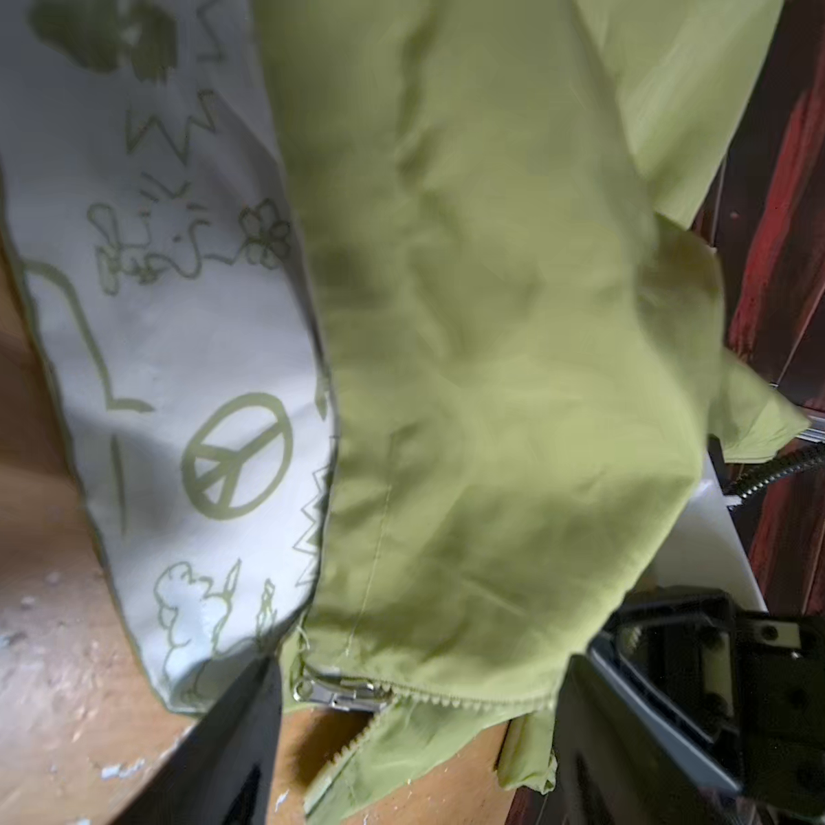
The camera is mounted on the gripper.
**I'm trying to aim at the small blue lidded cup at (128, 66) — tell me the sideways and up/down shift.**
Not in this picture.

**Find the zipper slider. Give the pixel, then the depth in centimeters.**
(342, 693), 15.8 centimeters

